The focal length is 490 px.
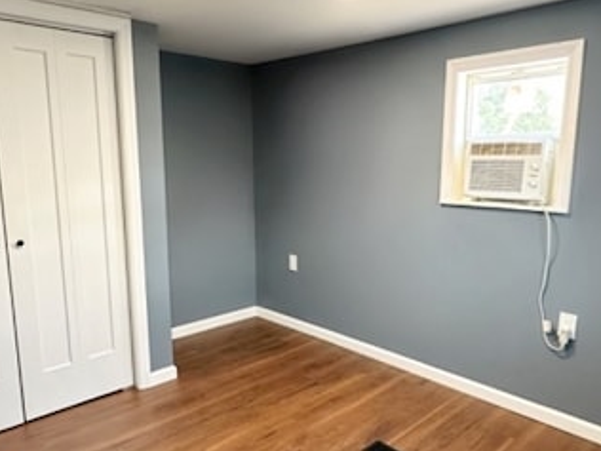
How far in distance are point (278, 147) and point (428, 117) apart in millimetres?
1359

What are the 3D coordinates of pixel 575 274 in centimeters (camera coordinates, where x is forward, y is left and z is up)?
(244, -136, -25)

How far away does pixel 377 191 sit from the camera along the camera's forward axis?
131 inches

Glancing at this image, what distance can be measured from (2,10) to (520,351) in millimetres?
3091

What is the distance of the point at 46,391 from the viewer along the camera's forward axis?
8.69 feet

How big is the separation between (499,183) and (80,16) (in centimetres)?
234

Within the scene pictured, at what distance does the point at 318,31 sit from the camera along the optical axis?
2.99 meters

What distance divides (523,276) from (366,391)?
113 centimetres

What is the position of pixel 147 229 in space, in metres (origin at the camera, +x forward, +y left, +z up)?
(2.93, 0.91, -0.03)

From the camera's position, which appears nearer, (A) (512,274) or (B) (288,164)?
(A) (512,274)

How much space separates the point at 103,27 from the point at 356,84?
5.26 feet

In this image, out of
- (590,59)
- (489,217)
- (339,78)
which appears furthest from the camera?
(339,78)

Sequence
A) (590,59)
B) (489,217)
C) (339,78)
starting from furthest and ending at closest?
(339,78) → (489,217) → (590,59)

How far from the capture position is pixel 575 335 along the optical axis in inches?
96.6

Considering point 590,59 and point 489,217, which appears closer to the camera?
point 590,59

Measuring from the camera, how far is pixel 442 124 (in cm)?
293

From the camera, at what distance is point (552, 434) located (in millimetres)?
2480

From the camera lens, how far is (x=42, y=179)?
2.55 meters

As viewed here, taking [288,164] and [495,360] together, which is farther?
[288,164]

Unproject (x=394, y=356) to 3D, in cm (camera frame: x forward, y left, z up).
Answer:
(331, -64, -90)

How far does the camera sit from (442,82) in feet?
9.55

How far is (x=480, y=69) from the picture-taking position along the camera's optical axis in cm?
274

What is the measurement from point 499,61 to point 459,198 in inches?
30.2
